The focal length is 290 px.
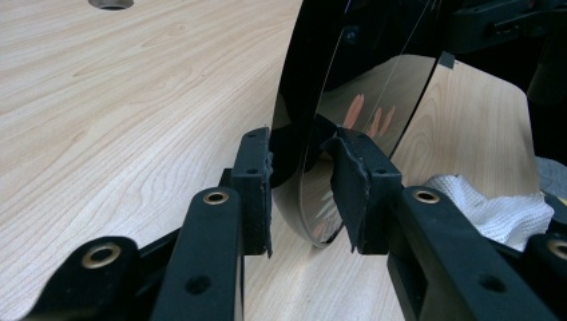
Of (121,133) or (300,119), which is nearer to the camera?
(300,119)

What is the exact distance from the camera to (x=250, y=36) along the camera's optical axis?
1.179 feet

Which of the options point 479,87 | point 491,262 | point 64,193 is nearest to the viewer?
point 491,262

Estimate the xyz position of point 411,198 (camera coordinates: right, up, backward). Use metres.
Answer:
(0.032, -0.010, -0.073)

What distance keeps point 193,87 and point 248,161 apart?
0.214 m

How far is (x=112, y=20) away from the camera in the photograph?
324 mm

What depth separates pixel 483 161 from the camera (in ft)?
0.943

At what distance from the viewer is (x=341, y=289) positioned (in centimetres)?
17.8

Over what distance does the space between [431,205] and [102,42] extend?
34.2cm

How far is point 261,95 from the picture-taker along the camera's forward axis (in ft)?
0.940

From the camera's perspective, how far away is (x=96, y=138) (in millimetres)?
216

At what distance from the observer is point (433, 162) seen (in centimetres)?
27.2

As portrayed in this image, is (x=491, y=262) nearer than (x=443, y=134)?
Yes

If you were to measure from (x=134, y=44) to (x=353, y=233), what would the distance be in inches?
12.30

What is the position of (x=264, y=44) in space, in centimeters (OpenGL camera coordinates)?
(-2.2, 14.1, -35.4)

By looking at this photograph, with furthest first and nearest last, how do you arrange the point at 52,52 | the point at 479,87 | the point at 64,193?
1. the point at 479,87
2. the point at 52,52
3. the point at 64,193

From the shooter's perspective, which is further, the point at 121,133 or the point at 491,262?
the point at 121,133

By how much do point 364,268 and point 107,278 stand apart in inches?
6.66

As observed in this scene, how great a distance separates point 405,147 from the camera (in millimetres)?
278

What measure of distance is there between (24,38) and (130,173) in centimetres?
20.2

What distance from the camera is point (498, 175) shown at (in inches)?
10.93

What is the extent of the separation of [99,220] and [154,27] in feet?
0.813

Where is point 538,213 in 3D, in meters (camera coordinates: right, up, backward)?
(0.183, -0.038, -0.205)
